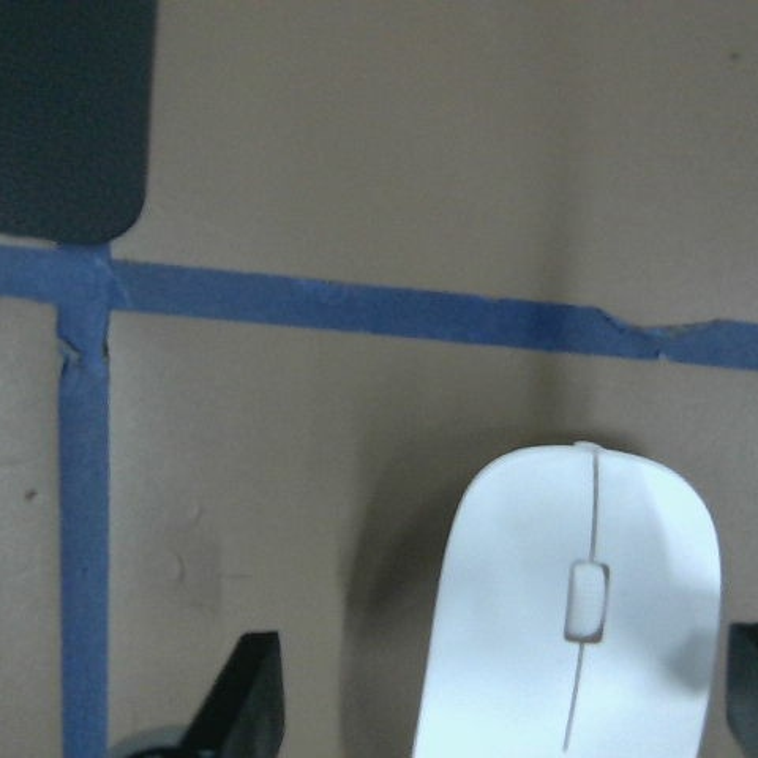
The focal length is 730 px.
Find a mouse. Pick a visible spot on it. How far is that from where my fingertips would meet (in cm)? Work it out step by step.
Where the fingertips would meet: pixel (499, 643), depth ≈ 16.0 cm
Mouse: pixel (577, 616), depth ≈ 13.6 cm
Forward = object depth − fingertip depth = 13.6 − 16.0 = -2.4 cm
Right of the fingertips ≈ 1.3 cm
Down from the fingertips ≈ -1.4 cm
Total distance = √(forward² + right² + down²) = √((-2.4)² + 1.3² + (-1.4)²) = 3.1 cm
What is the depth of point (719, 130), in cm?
14.2
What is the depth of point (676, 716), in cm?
14.0
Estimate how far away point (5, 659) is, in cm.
16.1
